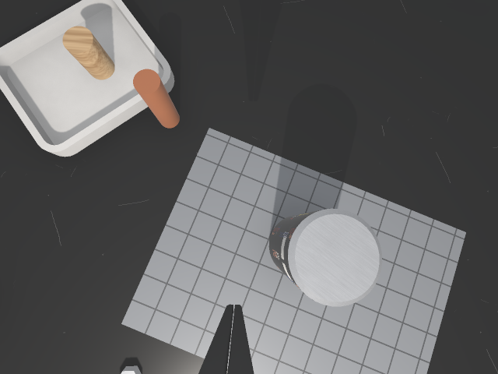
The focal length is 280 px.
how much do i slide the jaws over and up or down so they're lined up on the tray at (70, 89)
Left: 7.8 inches / up: 6.1 inches
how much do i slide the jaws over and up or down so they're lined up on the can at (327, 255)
Right: 2.4 inches / up: 0.6 inches
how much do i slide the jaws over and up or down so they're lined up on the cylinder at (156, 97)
Left: 3.0 inches / up: 5.2 inches
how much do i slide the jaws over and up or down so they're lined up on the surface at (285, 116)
Right: 1.9 inches / up: 5.0 inches
